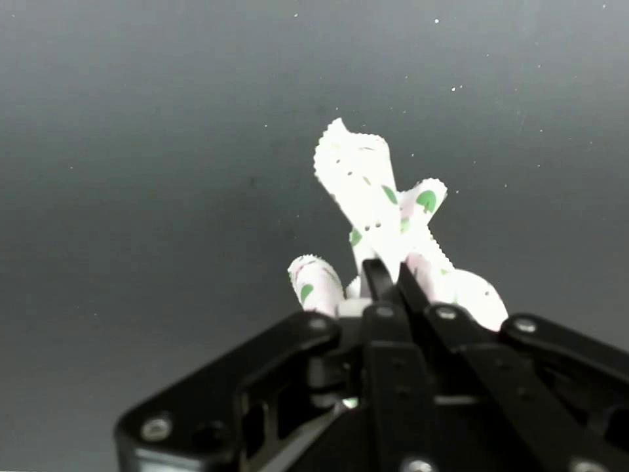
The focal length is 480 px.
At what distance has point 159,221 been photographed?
1.477 ft

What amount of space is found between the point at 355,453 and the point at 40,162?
1.452 feet

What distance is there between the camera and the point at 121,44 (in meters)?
0.408

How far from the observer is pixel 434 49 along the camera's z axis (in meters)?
0.424

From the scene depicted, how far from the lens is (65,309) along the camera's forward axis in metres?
0.469

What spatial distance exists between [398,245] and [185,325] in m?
0.359

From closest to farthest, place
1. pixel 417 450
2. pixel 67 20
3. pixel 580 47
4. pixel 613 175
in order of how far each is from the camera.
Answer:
pixel 417 450, pixel 67 20, pixel 580 47, pixel 613 175

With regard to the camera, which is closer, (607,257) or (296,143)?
(296,143)

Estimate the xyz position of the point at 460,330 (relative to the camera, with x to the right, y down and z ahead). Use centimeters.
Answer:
(3.6, 2.3, 12.1)

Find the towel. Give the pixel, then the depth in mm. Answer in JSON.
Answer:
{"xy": [364, 177], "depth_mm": 181}

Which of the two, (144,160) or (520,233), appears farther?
(520,233)

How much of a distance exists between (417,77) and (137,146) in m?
0.258

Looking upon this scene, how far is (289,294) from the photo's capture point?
47.7 centimetres

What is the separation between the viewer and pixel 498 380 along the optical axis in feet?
0.309

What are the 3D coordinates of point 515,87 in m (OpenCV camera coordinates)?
(0.180, -0.133, 0.437)

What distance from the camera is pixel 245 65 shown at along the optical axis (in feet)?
1.371

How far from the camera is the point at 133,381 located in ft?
1.621

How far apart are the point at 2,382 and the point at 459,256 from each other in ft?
1.581
